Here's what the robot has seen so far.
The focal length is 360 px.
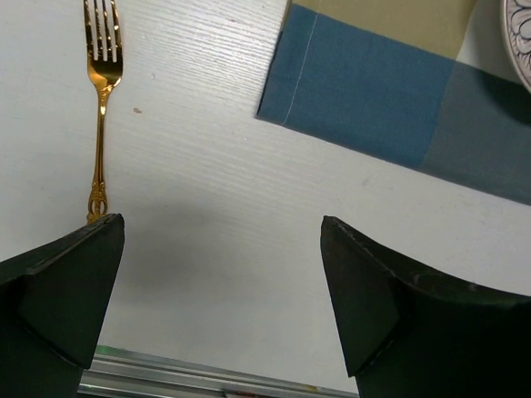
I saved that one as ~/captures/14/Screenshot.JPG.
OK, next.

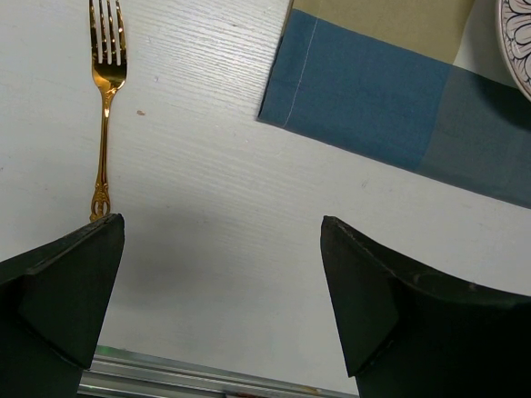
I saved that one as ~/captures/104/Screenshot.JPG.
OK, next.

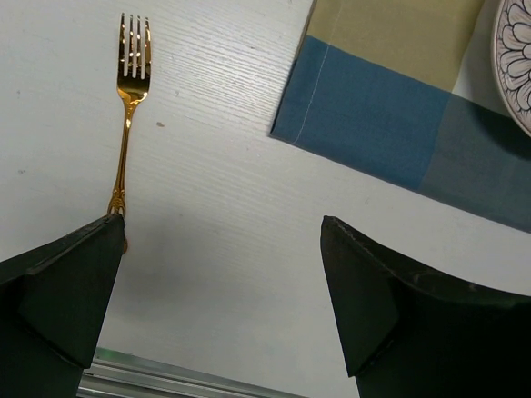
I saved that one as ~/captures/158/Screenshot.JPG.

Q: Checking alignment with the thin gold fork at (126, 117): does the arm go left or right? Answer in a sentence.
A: In this image, the thin gold fork at (126, 117) sits on the gripper's left.
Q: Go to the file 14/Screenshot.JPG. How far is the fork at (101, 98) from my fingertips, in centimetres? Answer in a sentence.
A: The fork at (101, 98) lies roughly 17.7 cm from the fingertips.
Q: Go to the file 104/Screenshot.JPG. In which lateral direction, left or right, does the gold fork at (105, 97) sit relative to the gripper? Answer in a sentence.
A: Relative to the gripper, the gold fork at (105, 97) is on the left.
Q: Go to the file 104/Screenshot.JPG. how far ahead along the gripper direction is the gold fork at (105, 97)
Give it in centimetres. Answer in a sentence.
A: Measured along the approach axis, the fingertips are short of the gold fork at (105, 97) by 14.6 cm.
